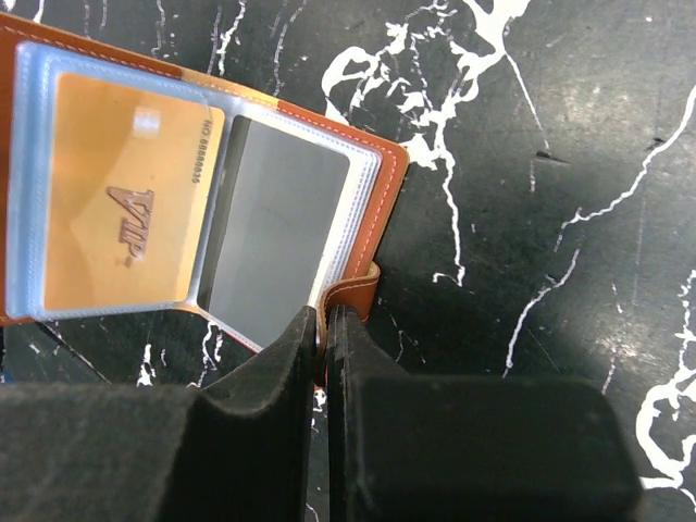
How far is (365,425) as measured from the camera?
0.038 meters

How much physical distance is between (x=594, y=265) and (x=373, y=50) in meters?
0.100

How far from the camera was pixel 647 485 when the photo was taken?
30 millimetres

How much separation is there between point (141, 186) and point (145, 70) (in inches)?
1.47

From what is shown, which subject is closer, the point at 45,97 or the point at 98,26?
the point at 45,97

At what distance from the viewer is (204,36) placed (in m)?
0.177

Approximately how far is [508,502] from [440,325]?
125 mm

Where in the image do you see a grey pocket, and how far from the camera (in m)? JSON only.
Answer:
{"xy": [273, 240], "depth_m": 0.164}

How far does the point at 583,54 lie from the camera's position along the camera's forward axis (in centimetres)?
11.9

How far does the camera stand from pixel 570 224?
0.418 ft

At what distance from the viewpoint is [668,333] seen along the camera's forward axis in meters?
0.121

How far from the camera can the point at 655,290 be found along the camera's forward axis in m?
0.120

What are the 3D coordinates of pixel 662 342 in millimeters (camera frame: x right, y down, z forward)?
(90, 22, 122)

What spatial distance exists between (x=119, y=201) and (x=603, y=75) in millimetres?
153

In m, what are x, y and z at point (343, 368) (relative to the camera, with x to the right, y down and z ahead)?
(-0.001, 0.022, 0.090)

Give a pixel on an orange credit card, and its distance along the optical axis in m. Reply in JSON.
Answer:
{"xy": [117, 208], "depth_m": 0.143}

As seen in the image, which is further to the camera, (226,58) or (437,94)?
(226,58)

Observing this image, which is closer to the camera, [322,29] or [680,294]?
[680,294]

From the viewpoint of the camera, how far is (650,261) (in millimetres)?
120

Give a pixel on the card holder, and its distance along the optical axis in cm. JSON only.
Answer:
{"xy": [375, 190], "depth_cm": 14.9}
